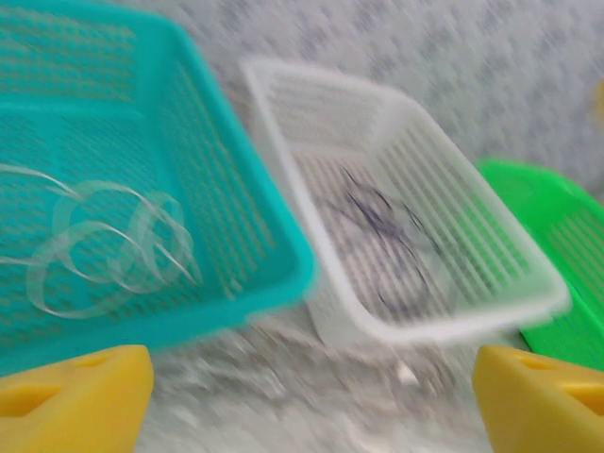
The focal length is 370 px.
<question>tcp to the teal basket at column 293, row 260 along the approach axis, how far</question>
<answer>About 14.4 centimeters along the axis.</answer>
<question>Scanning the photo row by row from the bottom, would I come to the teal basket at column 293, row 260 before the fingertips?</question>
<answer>No.</answer>
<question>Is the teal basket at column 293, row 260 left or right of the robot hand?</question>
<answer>Left!</answer>
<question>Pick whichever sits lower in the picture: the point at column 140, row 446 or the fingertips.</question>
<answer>In the picture, the point at column 140, row 446 appears lower than the fingertips.</answer>
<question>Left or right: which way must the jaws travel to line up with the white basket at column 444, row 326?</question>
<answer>My answer: right.</answer>
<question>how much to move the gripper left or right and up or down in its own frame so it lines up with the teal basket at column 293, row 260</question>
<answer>Go 1.2 centimeters left and 5.4 centimeters down.</answer>
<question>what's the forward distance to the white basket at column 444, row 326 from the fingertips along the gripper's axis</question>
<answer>Close to 13.2 centimeters.</answer>
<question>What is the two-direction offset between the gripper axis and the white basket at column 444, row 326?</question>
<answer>Move 9.2 centimeters right and 10.0 centimeters down.</answer>
